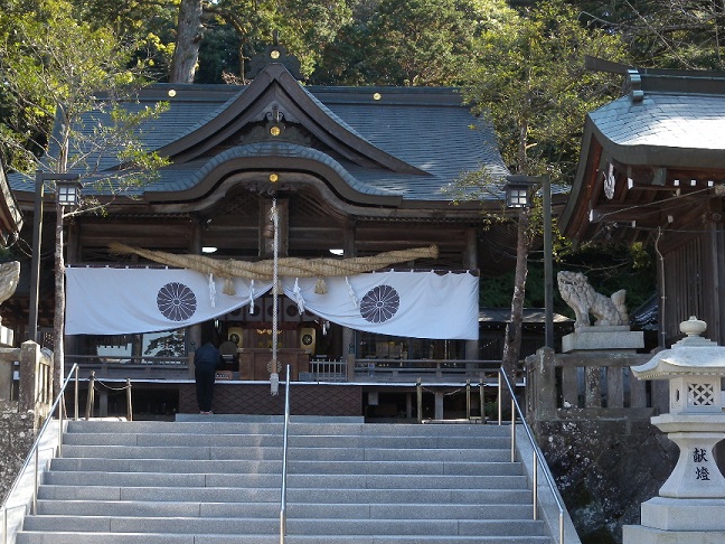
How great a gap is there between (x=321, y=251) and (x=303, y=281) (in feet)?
4.69

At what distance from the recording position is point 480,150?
70.3 ft

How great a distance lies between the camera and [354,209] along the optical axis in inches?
718

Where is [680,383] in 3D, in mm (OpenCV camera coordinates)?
(2780, 976, 9550)

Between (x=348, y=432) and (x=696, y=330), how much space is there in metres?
4.94

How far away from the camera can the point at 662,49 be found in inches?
908

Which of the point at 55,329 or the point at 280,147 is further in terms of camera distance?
the point at 280,147

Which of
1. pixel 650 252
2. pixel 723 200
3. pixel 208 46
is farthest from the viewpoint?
pixel 208 46

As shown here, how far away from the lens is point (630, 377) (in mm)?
13838

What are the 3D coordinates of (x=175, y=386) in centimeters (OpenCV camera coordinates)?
(-326, 199, 1852)

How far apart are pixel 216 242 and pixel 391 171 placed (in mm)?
3497

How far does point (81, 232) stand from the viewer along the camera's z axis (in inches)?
751

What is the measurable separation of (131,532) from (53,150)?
11378 mm

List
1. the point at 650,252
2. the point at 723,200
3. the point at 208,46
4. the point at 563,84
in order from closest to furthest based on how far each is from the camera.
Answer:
the point at 723,200 < the point at 563,84 < the point at 650,252 < the point at 208,46

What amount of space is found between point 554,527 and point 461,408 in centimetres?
924

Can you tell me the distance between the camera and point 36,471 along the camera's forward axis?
11295 mm

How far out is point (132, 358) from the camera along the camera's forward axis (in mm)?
17909

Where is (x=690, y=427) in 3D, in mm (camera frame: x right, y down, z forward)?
(2813, 1332, 9361)

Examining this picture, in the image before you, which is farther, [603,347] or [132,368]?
[132,368]

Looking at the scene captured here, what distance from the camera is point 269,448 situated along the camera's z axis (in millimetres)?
12636

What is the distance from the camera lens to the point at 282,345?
61.9 ft

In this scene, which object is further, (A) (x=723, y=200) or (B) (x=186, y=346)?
(B) (x=186, y=346)

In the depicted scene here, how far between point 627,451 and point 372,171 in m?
8.93
